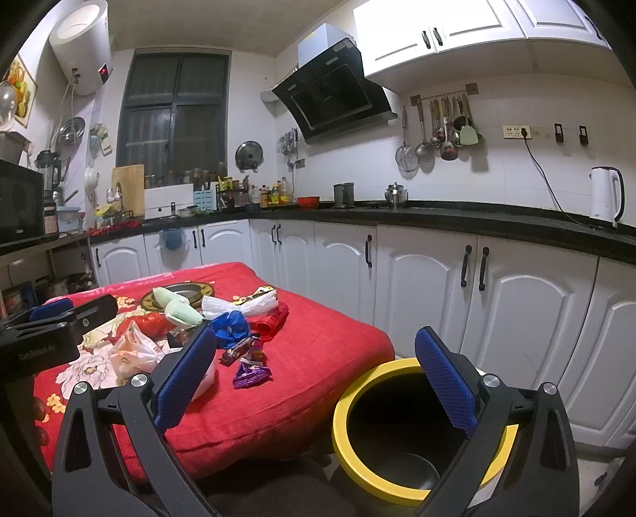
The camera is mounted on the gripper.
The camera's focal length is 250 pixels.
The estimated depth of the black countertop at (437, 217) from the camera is 672 millimetres.
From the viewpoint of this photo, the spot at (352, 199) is 1470 millimetres away.
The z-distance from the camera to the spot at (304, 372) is 301 millimetres.
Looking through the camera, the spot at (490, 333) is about 581 millimetres away.
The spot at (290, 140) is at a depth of 2177 millimetres.
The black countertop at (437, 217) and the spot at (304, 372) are 604 millimetres apart.
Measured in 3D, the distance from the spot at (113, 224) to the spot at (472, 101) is 2467 millimetres.
